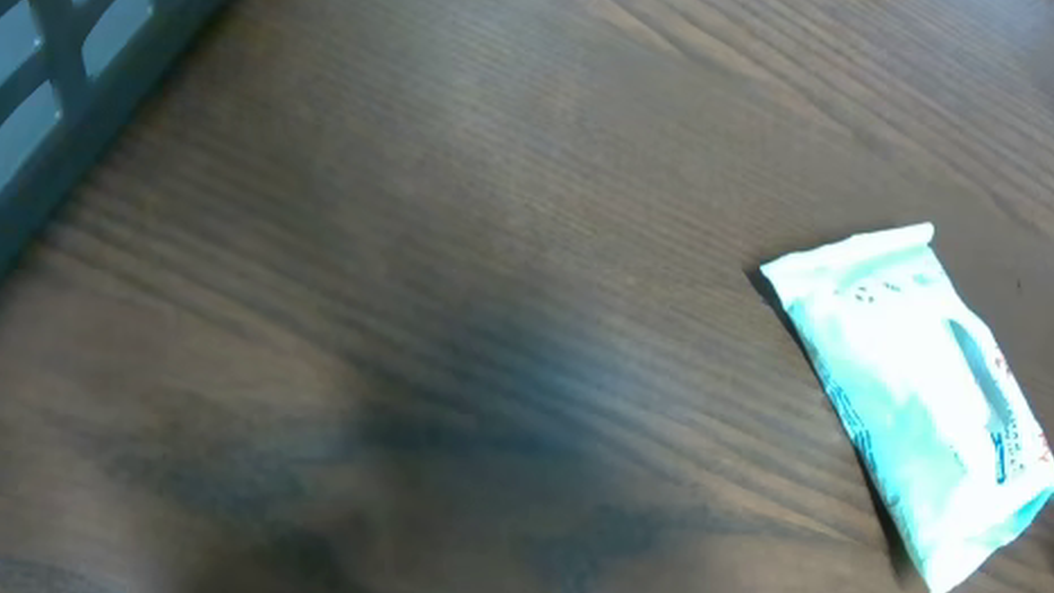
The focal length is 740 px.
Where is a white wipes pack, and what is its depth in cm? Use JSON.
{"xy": [921, 388], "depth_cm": 24.4}
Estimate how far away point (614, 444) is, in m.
0.222
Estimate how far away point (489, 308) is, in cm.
22.0
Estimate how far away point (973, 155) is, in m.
0.347
